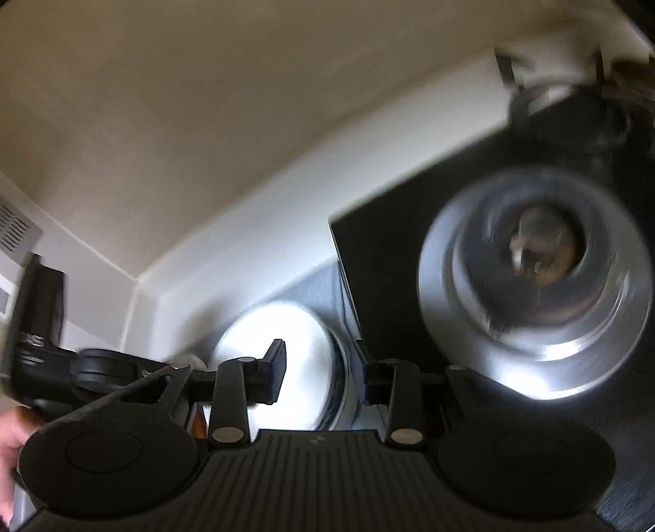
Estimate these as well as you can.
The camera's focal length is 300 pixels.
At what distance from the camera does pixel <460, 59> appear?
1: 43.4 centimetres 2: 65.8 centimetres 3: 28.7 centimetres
3
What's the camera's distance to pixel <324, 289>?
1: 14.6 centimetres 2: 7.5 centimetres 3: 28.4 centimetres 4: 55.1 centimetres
3
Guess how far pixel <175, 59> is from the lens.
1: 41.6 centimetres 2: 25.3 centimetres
2
